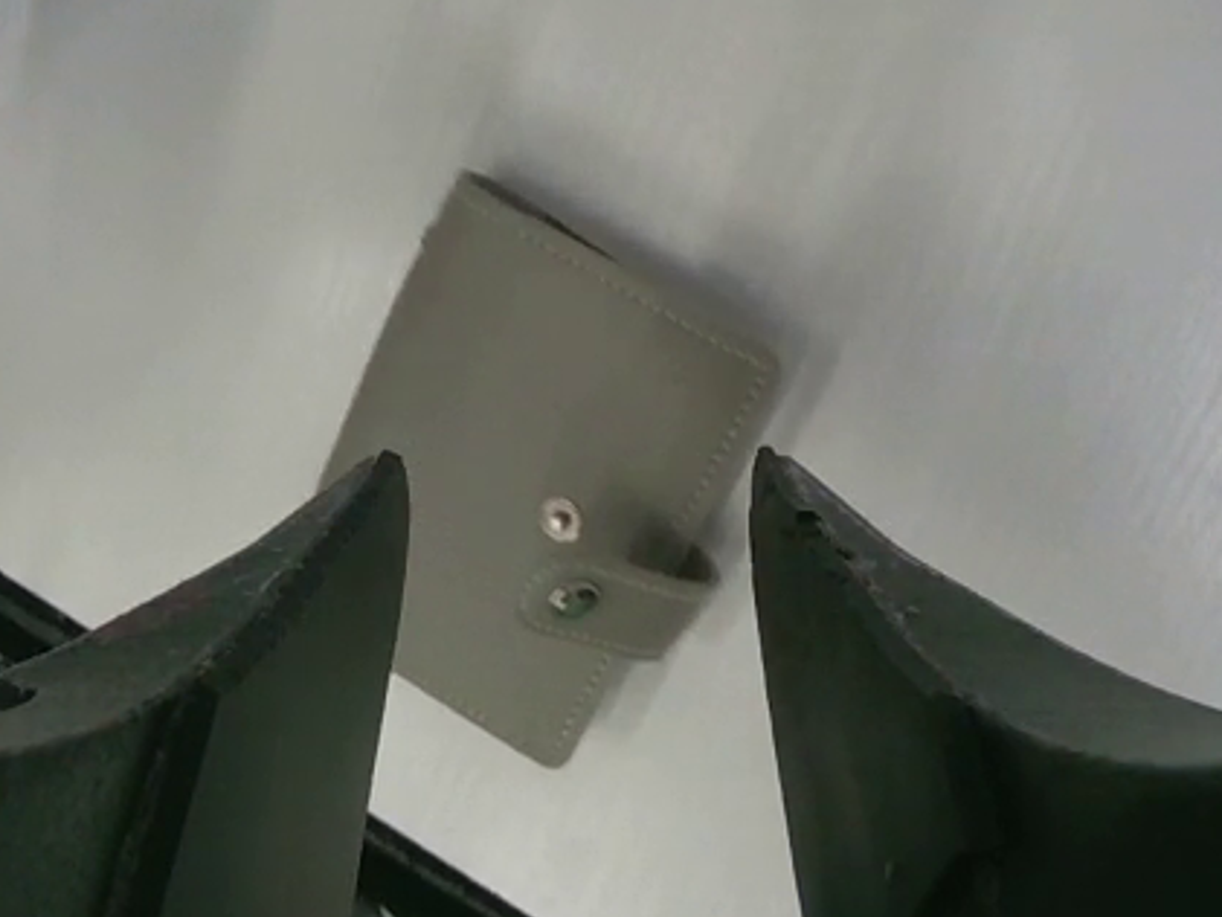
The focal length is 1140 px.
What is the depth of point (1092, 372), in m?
0.204
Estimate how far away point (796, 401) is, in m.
0.224
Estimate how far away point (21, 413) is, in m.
0.300
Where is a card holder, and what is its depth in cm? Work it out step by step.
Position in the image: (570, 404)
Endpoints: (360, 383), (713, 583)
Apparent size = √((713 − 360)² + (583 − 383)²) = 406 px
Actual size ≈ 8.8 cm
Depth = focal length × actual size / apparent size = 1140 × 8.8 / 406 = 24.7 cm
